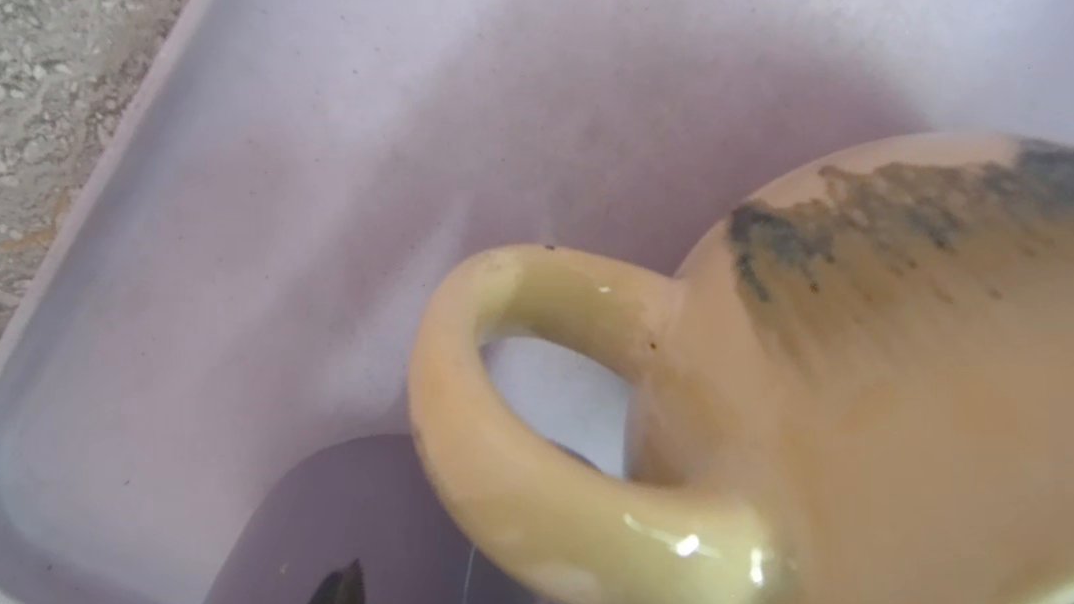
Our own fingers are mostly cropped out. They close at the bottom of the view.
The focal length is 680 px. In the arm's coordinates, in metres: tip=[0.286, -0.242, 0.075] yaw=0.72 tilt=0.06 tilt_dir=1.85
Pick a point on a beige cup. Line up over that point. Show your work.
Beige cup: pixel (1001, 421)
Where the gripper would land: (498, 600)
Offset right in the picture ≈ 0.048 m
Offset up in the picture ≈ 0.041 m
Picture right, in the arm's axes = (cos(yaw), sin(yaw)) = (cos(0.72), sin(0.72)) = (0.752, 0.659)
Picture up, in the arm's axes = (-sin(yaw), cos(yaw)) = (-0.659, 0.752)
Move = offset right × picture right + offset up × picture up = 0.048 × (0.752, 0.659) + 0.041 × (-0.659, 0.752) = (0.009, 0.062) m
Goal = tip + move = (0.286, -0.242) + (0.009, 0.062) = (0.295, -0.180) m
Length of the move = √(0.009² + 0.062²) = 0.063 m
Already lined up (within 0.02 m)? 0.063 ≥ 0.02, so no
